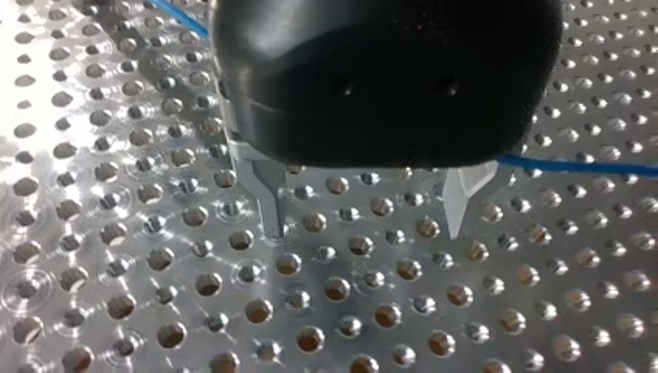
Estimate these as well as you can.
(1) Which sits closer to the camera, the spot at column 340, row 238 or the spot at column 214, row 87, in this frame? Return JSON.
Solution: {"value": "spot at column 340, row 238"}
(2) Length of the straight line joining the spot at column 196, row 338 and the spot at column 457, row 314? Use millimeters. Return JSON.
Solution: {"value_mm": 90}
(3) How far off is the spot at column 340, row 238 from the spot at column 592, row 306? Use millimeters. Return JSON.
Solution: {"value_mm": 97}
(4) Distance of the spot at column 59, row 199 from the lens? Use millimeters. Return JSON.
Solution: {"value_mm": 176}
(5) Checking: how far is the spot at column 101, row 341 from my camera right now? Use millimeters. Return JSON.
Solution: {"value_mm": 152}
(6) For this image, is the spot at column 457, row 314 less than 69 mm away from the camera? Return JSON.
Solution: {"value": false}
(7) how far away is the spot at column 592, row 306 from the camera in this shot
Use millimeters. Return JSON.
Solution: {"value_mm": 176}
